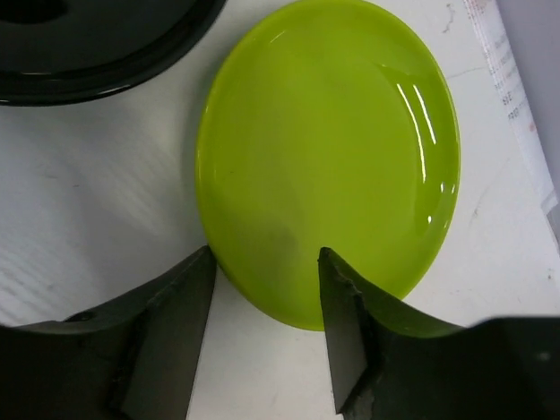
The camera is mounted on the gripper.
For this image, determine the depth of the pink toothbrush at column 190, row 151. I can't tell, because I don't see any pink toothbrush.
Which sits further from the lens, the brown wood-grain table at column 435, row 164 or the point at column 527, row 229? The camera can't see the brown wood-grain table from here.
Can you see a lime green round plate? yes
